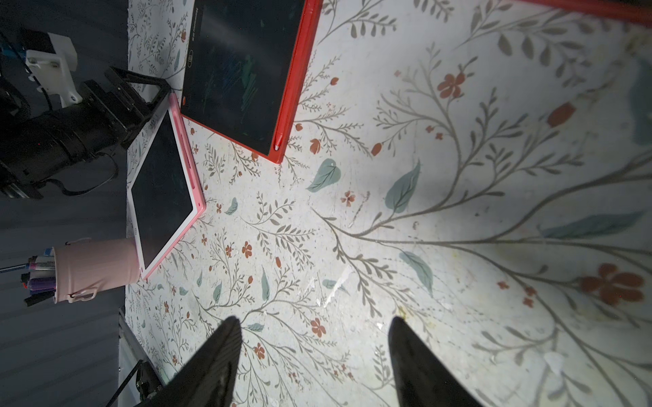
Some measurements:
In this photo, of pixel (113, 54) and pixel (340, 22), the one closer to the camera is pixel (340, 22).
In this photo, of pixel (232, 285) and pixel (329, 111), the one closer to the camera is pixel (329, 111).
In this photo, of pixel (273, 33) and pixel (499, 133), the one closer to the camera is pixel (499, 133).
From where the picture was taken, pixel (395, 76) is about 0.14 m away.
